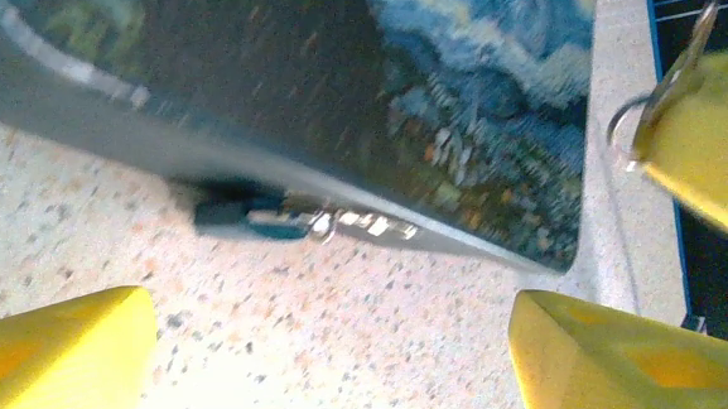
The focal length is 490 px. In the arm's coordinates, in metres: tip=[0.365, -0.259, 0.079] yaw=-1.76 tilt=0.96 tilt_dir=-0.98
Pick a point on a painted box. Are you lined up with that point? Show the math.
Painted box: pixel (300, 9)
Spot straight below the gripper: (167, 277)
Error right in the picture ≈ -0.016 m, after correcting for the viewing angle (in raw pixels, the point is right of the landing spot)
Error up in the picture ≈ 0.053 m
Picture right, in the arm's axes = (cos(yaw), sin(yaw)) = (cos(-1.76), sin(-1.76)) = (-0.188, -0.982)
Picture up, in the arm's axes = (-sin(yaw), cos(yaw)) = (0.982, -0.188)
Move = error right × picture right + error up × picture up = -0.016 × (-0.188, -0.982) + 0.053 × (0.982, -0.188) = (0.055, 0.006) m
Goal = tip + move = (0.365, -0.259) + (0.055, 0.006) = (0.420, -0.253) m
Distance to move = √(0.055² + 0.006²) = 0.055 m
Lined up (within 0.02 m)? 0.055 ≥ 0.02, so no
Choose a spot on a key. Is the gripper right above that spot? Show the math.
Key: pixel (680, 80)
Spot straight below the gripper: (167, 277)
Error right in the picture ≈ 0.060 m
Error up in the picture ≈ 0.047 m
Picture right, in the arm's axes = (cos(yaw), sin(yaw)) = (cos(-1.76), sin(-1.76)) = (-0.188, -0.982)
Picture up, in the arm's axes = (-sin(yaw), cos(yaw)) = (0.982, -0.188)
Move = error right × picture right + error up × picture up = 0.060 × (-0.188, -0.982) + 0.047 × (0.982, -0.188) = (0.035, -0.068) m
Goal = tip + move = (0.365, -0.259) + (0.035, -0.068) = (0.400, -0.327) m
Distance to move = √(0.035² + (-0.068)²) = 0.076 m
Lined up (within 0.02 m)? 0.076 ≥ 0.02, so no
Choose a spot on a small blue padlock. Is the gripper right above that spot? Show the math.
Small blue padlock: pixel (239, 215)
Spot straight below the gripper: (167, 277)
Error right in the picture ≈ 0.008 m
Error up in the picture ≈ 0.018 m
Picture right, in the arm's axes = (cos(yaw), sin(yaw)) = (cos(-1.76), sin(-1.76)) = (-0.188, -0.982)
Picture up, in the arm's axes = (-sin(yaw), cos(yaw)) = (0.982, -0.188)
Move = error right × picture right + error up × picture up = 0.008 × (-0.188, -0.982) + 0.018 × (0.982, -0.188) = (0.016, -0.011) m
Goal = tip + move = (0.365, -0.259) + (0.016, -0.011) = (0.381, -0.270) m
Distance to move = √(0.016² + (-0.011)²) = 0.019 m
Lined up (within 0.02 m)? 0.019 < 0.02, so yes
